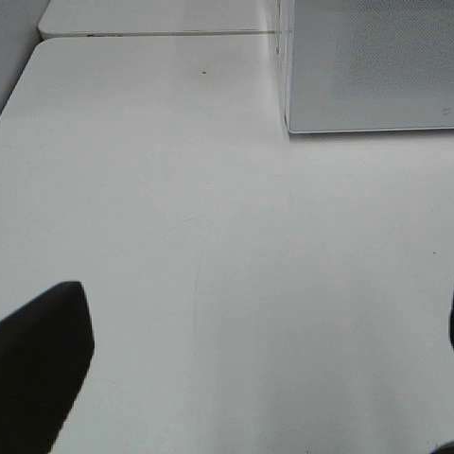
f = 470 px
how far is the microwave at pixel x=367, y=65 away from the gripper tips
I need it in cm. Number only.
41
